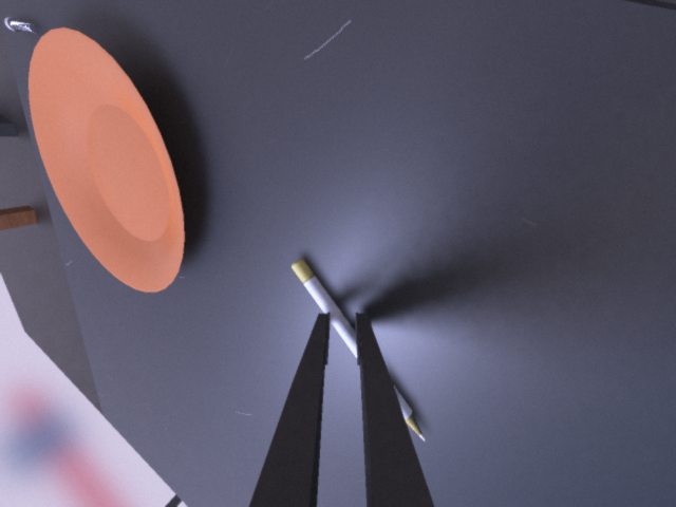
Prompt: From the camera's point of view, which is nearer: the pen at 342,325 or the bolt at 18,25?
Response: From the camera's viewpoint, the closer of the pen at 342,325 and the bolt at 18,25 is the pen.

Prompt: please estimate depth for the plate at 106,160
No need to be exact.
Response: The distance between the camera and the plate at 106,160 comes out to 24 cm.

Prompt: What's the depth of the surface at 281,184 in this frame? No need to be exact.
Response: In this image, the depth of the surface at 281,184 is roughly 17 cm.

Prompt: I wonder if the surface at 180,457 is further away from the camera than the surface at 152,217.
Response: Yes

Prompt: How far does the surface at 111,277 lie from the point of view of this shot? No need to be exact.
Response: In this image, the depth of the surface at 111,277 is roughly 33 cm.

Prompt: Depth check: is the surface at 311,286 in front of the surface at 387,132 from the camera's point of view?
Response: No

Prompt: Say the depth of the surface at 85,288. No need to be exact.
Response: Seen from the camera, the surface at 85,288 lies at a depth of 39 cm.

